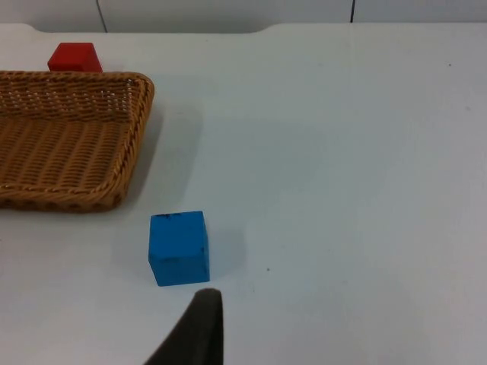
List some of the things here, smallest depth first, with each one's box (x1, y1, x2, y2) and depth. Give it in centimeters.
1. blue cube: [148, 211, 209, 286]; 39.8 cm
2. brown wicker basket: [0, 71, 154, 212]; 56.1 cm
3. red cube: [48, 43, 103, 72]; 62.2 cm

